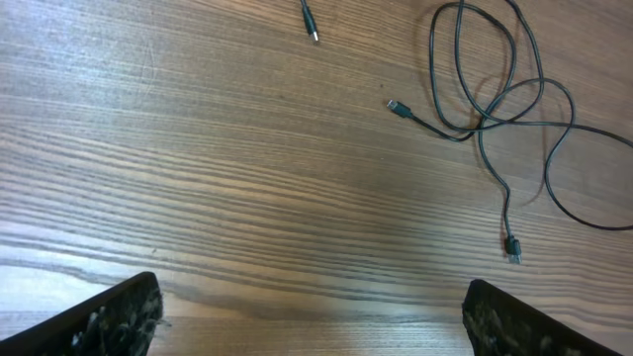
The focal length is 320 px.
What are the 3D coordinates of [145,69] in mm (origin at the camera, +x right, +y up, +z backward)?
(-135, 86, -251)

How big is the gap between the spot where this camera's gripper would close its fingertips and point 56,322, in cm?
6.0

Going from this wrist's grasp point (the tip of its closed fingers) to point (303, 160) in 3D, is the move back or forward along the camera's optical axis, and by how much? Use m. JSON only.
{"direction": "forward", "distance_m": 0.201}

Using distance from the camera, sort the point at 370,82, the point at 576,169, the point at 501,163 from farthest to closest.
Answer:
the point at 576,169 > the point at 501,163 > the point at 370,82

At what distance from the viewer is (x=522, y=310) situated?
0.238ft

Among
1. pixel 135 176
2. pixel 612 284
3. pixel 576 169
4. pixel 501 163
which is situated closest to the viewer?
pixel 135 176

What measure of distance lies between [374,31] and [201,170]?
19.8 centimetres

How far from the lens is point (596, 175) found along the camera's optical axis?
0.388 metres

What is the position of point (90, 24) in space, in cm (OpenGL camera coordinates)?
(-16.9, 11.6, -23.7)

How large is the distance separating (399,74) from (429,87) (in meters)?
0.035

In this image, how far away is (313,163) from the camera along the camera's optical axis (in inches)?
11.75

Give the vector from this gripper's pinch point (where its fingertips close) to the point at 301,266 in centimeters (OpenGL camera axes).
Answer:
(-1.5, -5.2, -22.1)

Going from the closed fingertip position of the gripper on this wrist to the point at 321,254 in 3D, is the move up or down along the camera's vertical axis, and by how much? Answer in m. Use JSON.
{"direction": "down", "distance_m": 0.041}

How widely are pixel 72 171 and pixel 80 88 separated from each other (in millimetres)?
65

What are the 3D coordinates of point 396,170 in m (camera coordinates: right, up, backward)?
(0.079, 0.008, -0.321)

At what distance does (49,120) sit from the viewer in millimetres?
241

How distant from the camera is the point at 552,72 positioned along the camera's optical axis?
34.4 centimetres

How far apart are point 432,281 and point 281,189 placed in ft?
0.668

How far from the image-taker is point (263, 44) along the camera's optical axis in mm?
268

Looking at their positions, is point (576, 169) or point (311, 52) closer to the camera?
point (311, 52)

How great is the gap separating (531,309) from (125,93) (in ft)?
0.935

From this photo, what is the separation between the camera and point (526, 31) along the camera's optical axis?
32.7 centimetres

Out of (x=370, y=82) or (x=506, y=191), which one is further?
(x=506, y=191)

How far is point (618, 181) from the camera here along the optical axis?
0.399 metres

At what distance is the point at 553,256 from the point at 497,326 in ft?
1.340

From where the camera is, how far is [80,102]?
0.801 ft

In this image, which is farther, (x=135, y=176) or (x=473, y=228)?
(x=473, y=228)
